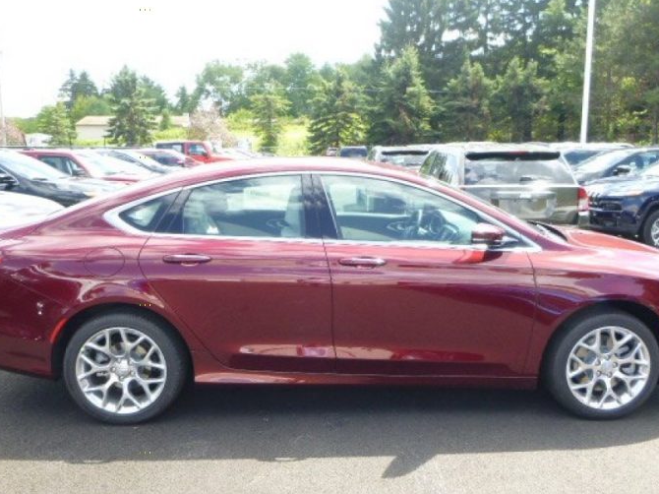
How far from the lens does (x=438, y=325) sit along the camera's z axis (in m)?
4.02

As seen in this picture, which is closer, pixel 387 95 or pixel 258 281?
pixel 258 281

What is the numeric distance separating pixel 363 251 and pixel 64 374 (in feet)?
6.54

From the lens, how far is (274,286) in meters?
3.98

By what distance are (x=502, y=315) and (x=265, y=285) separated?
1.46 m

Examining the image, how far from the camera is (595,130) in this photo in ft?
138

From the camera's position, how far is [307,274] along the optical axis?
397cm

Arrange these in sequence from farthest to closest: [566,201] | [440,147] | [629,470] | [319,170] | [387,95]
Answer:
[387,95] → [440,147] → [566,201] → [319,170] → [629,470]

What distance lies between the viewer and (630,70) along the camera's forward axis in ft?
116

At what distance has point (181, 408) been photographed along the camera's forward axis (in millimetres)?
4389

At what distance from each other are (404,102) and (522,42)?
640 inches

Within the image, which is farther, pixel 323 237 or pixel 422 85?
pixel 422 85

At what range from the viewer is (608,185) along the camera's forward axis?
10723mm

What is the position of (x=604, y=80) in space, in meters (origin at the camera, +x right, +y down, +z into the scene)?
(16.26, -9.85, 38.98)

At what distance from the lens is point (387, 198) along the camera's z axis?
4.23 metres

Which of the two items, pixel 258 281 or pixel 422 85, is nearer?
pixel 258 281

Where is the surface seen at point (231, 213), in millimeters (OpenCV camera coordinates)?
(-618, -214, 4181)

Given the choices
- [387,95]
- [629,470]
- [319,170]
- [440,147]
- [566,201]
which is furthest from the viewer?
[387,95]

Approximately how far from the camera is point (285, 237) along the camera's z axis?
4.10 metres

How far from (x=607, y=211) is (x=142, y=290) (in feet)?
27.7

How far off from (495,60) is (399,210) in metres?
57.4

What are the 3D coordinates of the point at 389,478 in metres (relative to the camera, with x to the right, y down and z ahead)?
(0.32, 1.22, 3.46)

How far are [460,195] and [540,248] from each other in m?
0.60
